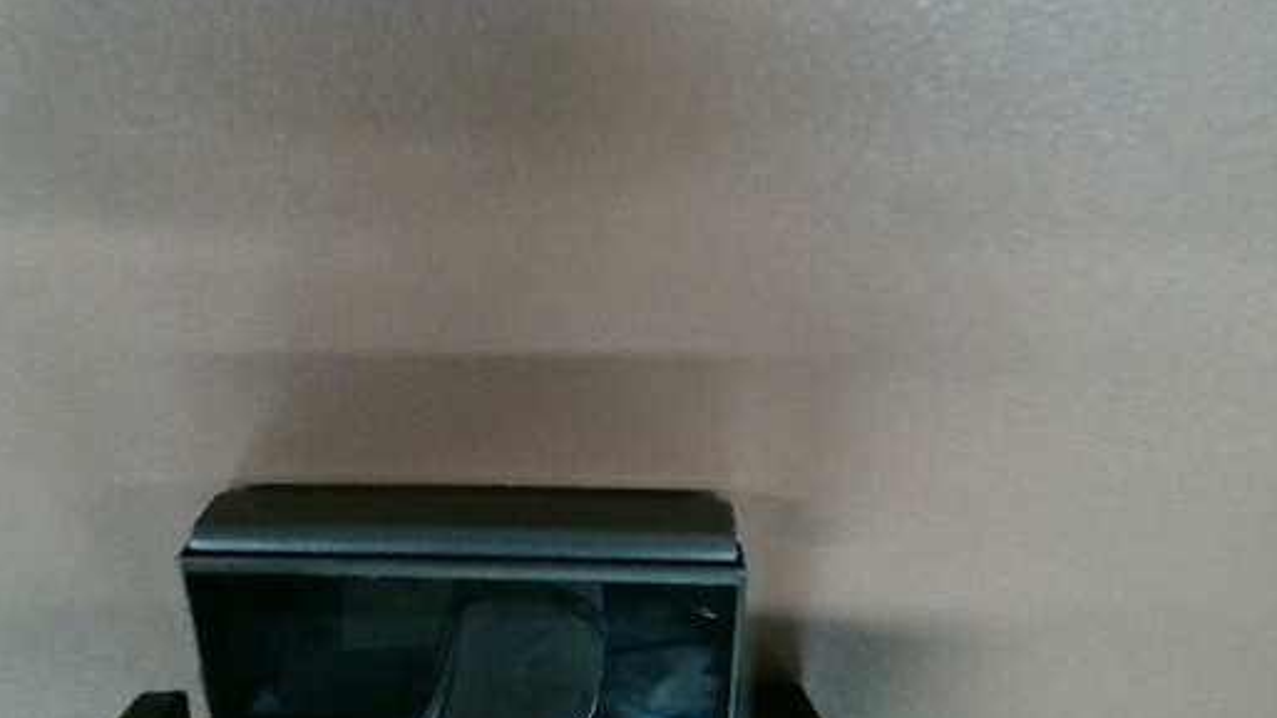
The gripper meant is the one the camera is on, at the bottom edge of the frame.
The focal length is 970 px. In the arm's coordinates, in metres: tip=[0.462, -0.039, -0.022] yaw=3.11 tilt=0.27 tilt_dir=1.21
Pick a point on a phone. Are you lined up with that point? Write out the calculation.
Phone: pixel (463, 714)
Spot straight below the gripper: (474, 706)
Offset right in the image ≈ 0.003 m
Offset up in the image ≈ 0.024 m
Image right, in the arm's axes = (cos(yaw), sin(yaw)) = (cos(3.11), sin(3.11)) = (-1.000, 0.032)
Image up, in the arm's axes = (-sin(yaw), cos(yaw)) = (-0.032, -1.000)
Move = offset right × image right + offset up × image up = 0.003 × (-1.000, 0.032) + 0.024 × (-0.032, -1.000) = (-0.004, -0.024) m
Goal = tip + move = (0.462, -0.039) + (-0.004, -0.024) = (0.458, -0.063) m
Distance to move = √((-0.004)² + (-0.024)²) = 0.024 m
Lined up (within 0.02 m)? 0.024 ≥ 0.02, so no
